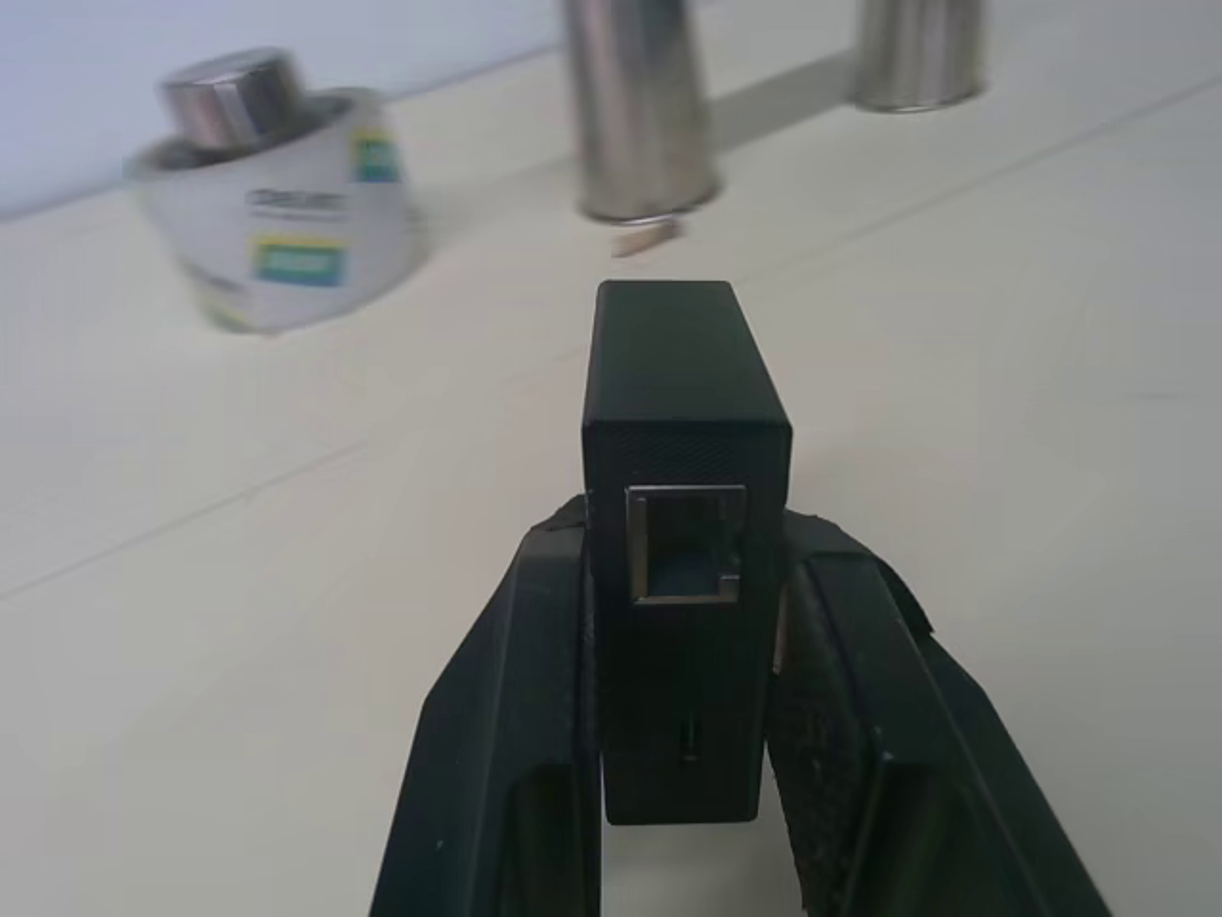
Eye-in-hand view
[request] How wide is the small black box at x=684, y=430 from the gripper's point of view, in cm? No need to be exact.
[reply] Somewhere near 2 cm.
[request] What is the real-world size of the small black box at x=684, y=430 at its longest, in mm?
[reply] Looks like 69 mm.
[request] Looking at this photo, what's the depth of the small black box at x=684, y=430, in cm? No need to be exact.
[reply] Approximately 7 cm.
